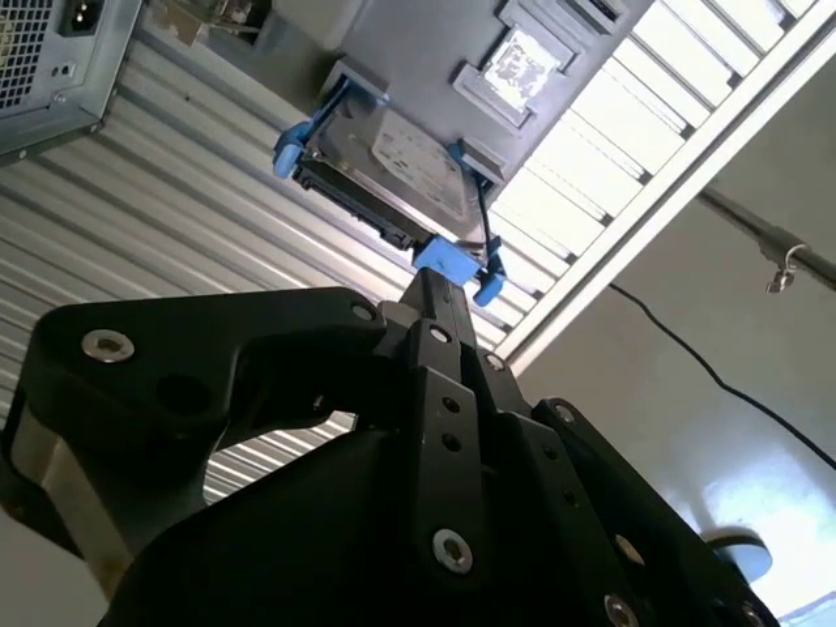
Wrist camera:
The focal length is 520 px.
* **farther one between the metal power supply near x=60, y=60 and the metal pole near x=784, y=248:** The metal pole.
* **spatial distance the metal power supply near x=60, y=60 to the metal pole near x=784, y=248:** 600 mm.
